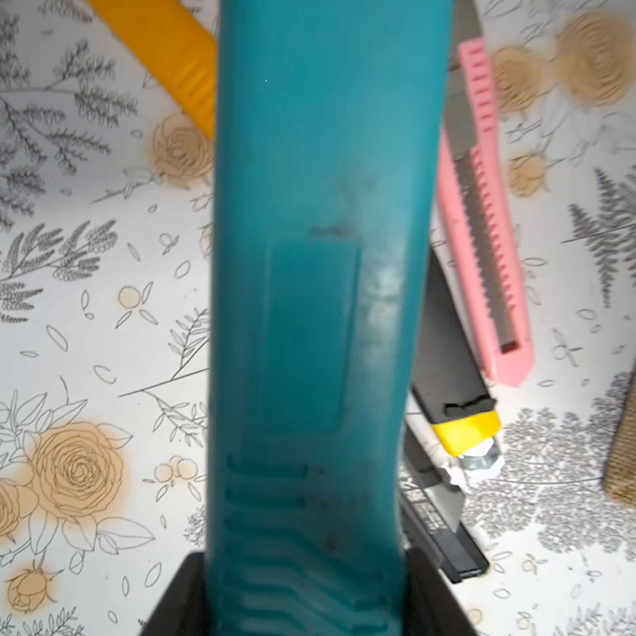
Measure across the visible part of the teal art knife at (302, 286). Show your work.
Real size ≈ 2.7 cm
Edge pixels: (211, 281), (423, 293)
Size in the image = √((423 - 211)² + (293 - 281)²) = 212 px
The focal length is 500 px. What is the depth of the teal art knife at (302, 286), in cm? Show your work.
Depth = focal length × real size / size in the image = 500 × 2.7 / 212 = 6.4 cm
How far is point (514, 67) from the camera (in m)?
0.224
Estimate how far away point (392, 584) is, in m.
0.073
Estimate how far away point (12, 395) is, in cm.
21.9
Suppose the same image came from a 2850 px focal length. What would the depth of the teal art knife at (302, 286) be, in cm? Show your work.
Depth = focal length × real size / size in the image = 2850 × 2.7 / 212 = 36.3 cm
